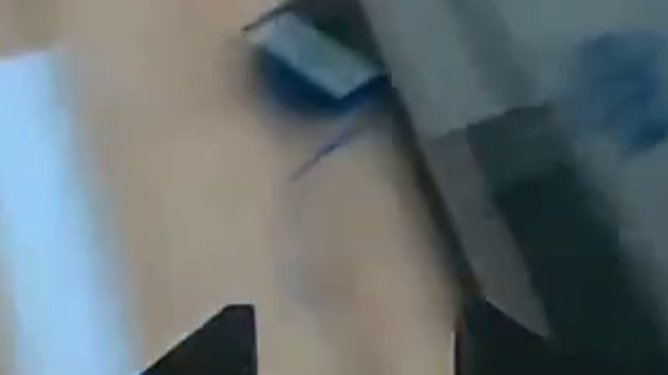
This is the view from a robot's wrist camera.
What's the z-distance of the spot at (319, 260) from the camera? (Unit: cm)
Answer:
42.1
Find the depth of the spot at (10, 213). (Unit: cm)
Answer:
35.1
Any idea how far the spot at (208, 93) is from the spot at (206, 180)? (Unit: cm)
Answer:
5.7
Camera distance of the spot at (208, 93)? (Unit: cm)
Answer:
43.6
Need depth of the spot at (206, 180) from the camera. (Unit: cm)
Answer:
41.0
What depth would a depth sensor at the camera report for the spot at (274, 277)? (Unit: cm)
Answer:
40.4
